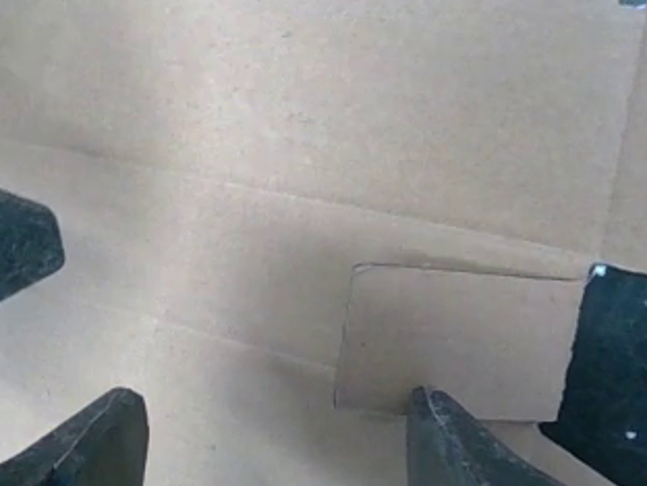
Relative to the camera, the spot at (254, 75) sits at a depth of 17.1 cm.
Relative to the camera, the spot at (357, 331) sits at a depth of 17.0 cm.
Relative to the camera, the spot at (40, 119) sits at a depth of 19.4 cm.
Relative to the camera, the spot at (249, 202) sits at a depth of 17.5 cm.
Relative to the camera, the spot at (496, 104) sits at a depth of 15.2 cm.
